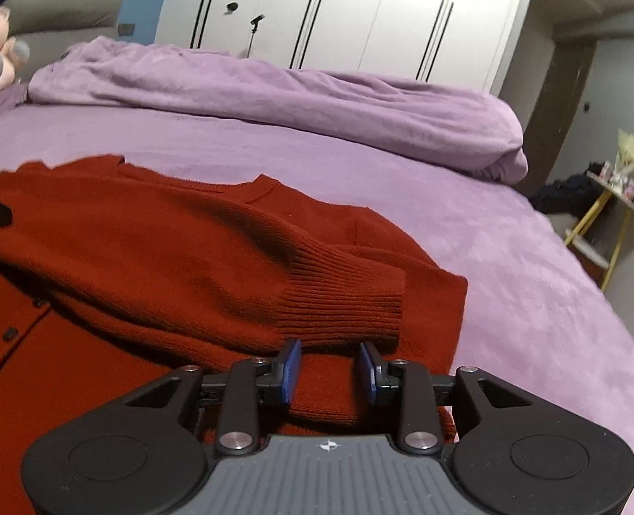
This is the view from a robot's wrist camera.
1. Checking: how far is pixel (91, 338) from my camera right now in m? Digits only.
0.1
2. i need the depth for pixel (571, 126)
Measure in m. Digits only.
1.9
3. What depth would a depth sensor at the camera report for pixel (554, 50) in m? Digits only.
2.2
